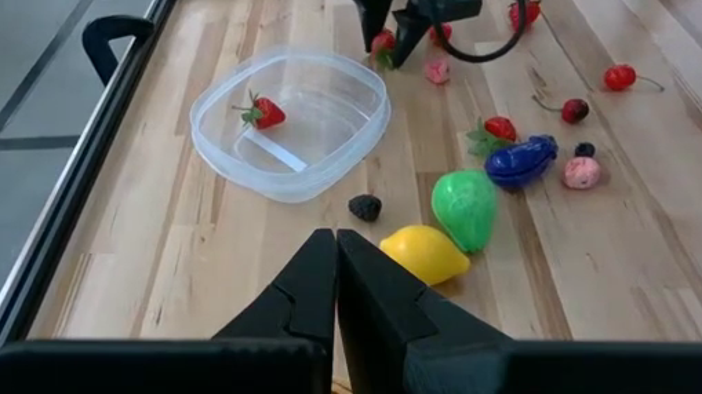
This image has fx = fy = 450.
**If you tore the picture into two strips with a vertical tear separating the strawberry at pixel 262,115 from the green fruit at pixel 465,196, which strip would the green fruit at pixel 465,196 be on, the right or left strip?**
right

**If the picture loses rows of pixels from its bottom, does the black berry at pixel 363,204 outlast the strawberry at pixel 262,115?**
no

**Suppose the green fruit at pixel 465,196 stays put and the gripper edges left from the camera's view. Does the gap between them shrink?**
no

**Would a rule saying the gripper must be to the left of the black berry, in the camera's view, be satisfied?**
yes

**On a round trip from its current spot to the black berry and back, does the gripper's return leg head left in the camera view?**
yes

